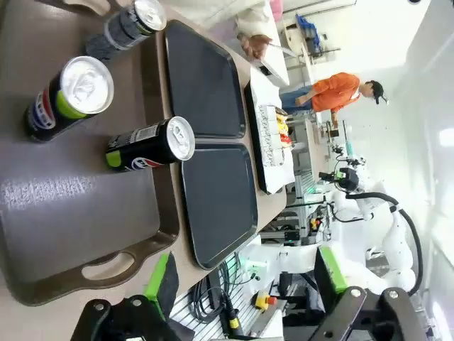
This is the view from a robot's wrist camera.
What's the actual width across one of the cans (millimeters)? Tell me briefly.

About 49 mm, judging by the image.

